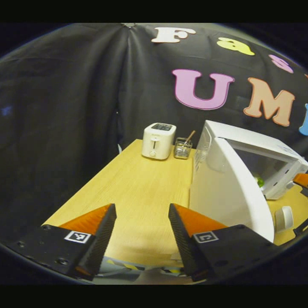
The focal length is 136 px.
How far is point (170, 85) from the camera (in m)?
0.633
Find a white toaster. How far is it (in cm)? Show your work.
Position in the image: (158, 140)
Opposite edges: (142, 138), (172, 143)
Span in the image = √((172 − 142)² + (143 − 138)²) = 30 px
Physical span ≈ 13.0 cm
Distance from the camera = focal length × physical span ÷ span in the image = 136 × 13.0 ÷ 30 = 58.9 cm
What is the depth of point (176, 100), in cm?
66.5
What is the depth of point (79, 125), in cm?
55.0
